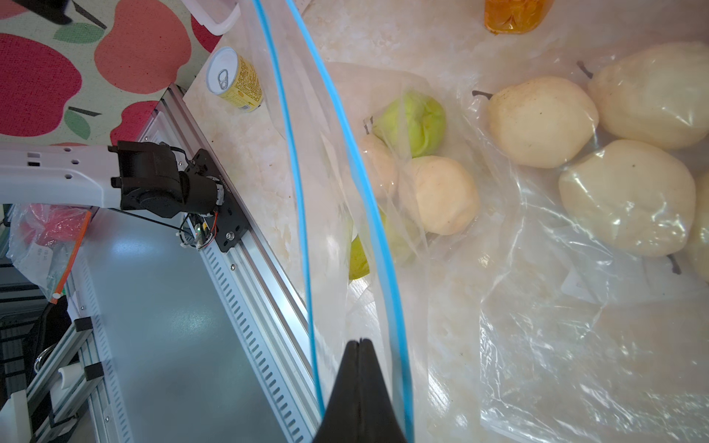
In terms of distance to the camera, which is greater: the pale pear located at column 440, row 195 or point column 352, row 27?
Point column 352, row 27 is further.
